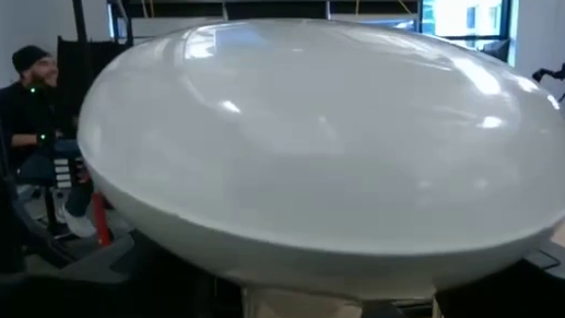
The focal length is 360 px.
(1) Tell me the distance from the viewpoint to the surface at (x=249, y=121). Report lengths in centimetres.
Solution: about 5.9 cm
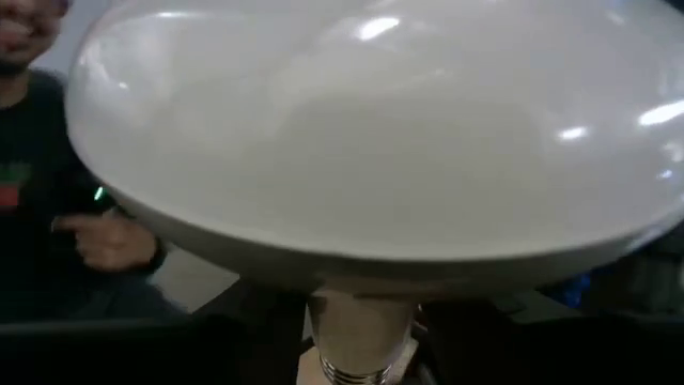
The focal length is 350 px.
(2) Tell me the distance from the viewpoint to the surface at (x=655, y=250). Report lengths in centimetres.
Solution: about 35.1 cm
